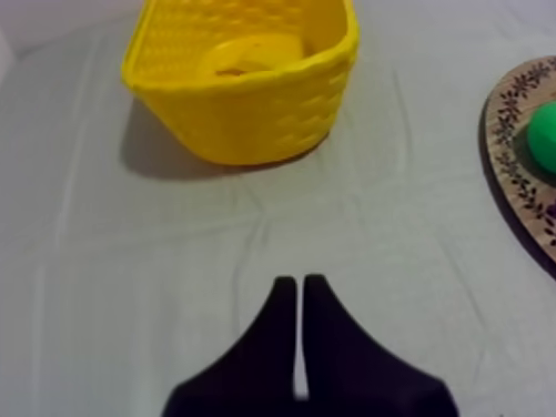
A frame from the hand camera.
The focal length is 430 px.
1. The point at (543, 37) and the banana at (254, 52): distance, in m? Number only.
0.387
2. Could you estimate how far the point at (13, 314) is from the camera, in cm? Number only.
35.1
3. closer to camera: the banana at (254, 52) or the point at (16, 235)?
point at (16, 235)
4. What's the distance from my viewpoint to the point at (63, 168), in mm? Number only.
452
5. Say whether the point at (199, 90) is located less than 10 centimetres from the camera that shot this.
No
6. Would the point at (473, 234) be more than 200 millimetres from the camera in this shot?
Yes
